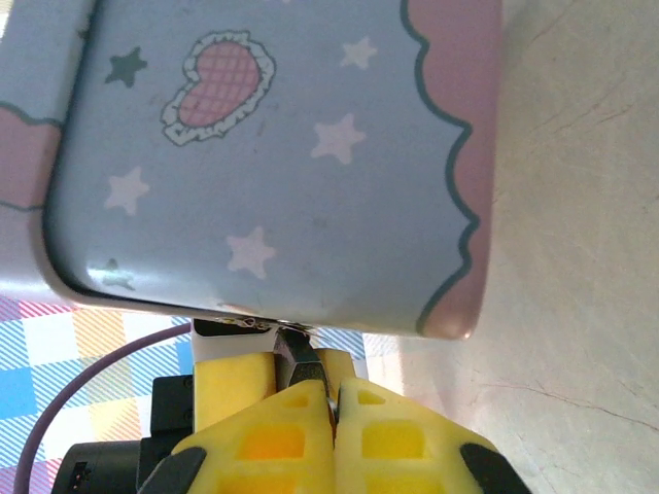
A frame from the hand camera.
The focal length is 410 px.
### Length of the straight line joining the padlock at column 293, row 355 and the surface at column 517, row 189? Reply in plain English.
Straight-line distance, the padlock at column 293, row 355 to the surface at column 517, row 189: 10.7cm.

### Give an estimate of the distance between the surface at column 581, row 118 and the surface at column 621, row 126. Reply in plain English.
The distance from the surface at column 581, row 118 to the surface at column 621, row 126 is 1.5cm.

### How far into the scene is the padlock at column 293, row 355, counting from the camera? Reply in plain English.
The padlock at column 293, row 355 lies at roughly 11.4cm from the camera.

